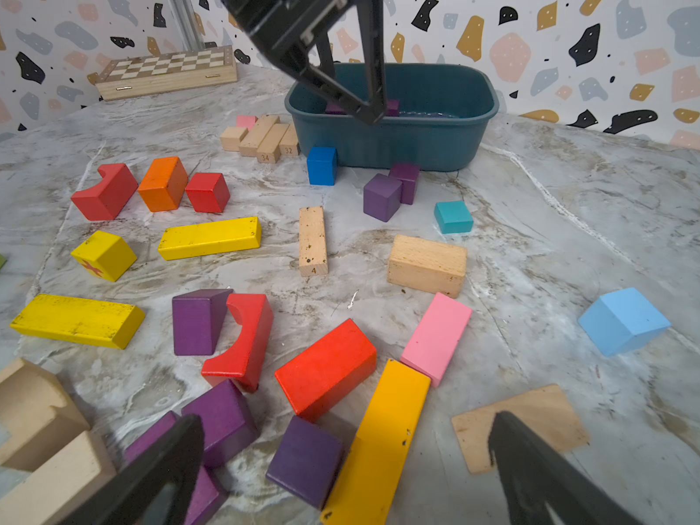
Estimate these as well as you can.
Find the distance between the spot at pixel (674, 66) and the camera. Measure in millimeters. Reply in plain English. The distance between the lens and the spot at pixel (674, 66) is 368 millimeters.
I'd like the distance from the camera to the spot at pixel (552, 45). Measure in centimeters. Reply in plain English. Measured from the camera, the spot at pixel (552, 45) is 41 centimeters away.
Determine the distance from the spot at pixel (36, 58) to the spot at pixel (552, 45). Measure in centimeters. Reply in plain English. Between the spot at pixel (36, 58) and the spot at pixel (552, 45), the distance is 84 centimeters.
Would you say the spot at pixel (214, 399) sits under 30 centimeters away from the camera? Yes
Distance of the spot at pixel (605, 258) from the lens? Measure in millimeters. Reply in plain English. The estimated depth of the spot at pixel (605, 258) from the camera is 265 millimeters.
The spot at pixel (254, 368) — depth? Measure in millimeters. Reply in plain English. From the lens, the spot at pixel (254, 368) is about 198 millimeters away.
